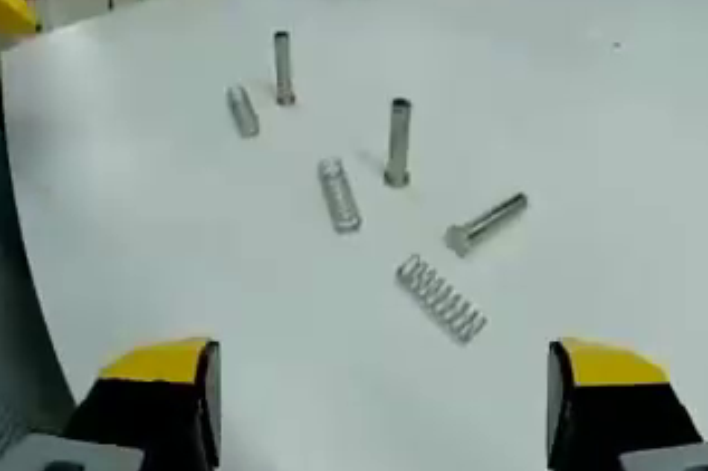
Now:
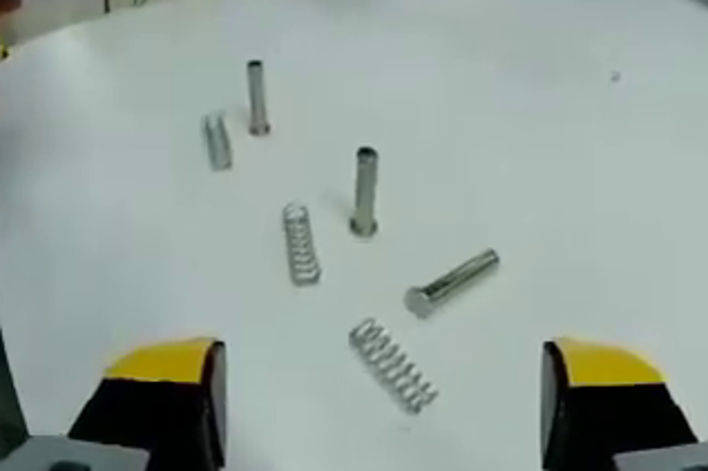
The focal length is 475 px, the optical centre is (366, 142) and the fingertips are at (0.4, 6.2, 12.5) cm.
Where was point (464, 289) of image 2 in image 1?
[499, 228]
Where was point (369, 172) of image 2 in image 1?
[403, 124]
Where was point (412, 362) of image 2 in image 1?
[458, 294]
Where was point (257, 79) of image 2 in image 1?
[284, 50]
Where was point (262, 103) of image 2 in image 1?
[288, 75]
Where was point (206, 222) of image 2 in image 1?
[241, 183]
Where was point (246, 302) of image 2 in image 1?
[286, 256]
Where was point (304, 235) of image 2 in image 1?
[342, 188]
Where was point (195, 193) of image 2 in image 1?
[225, 159]
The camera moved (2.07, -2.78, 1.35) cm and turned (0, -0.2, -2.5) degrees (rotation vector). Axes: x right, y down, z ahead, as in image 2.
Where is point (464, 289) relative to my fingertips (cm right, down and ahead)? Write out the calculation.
Match in image 1: (499, 228)
Lens distortion: too large to triangulate
Depth ≈ 25.7 cm
Right of the camera ≈ 5.6 cm
Down from the camera ≈ 8.4 cm
From the fingertips = (right, down, depth) - fingertips = (5.6, 8.4, 25.7) - (0.4, 6.2, 12.5) = (5.2, 2.2, 13.2) cm
Between the fingers? no
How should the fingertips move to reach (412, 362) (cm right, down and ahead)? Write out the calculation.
Match in image 1: (458, 294)
Lens distortion: too large to triangulate
Depth ≈ 21.9 cm
Right of the camera ≈ 2.3 cm
Down from the camera ≈ 11.0 cm
From the fingertips = (right, down, depth) - fingertips = (2.3, 11.0, 21.9) - (0.4, 6.2, 12.5) = (1.9, 4.8, 9.4) cm
Between the fingers? no
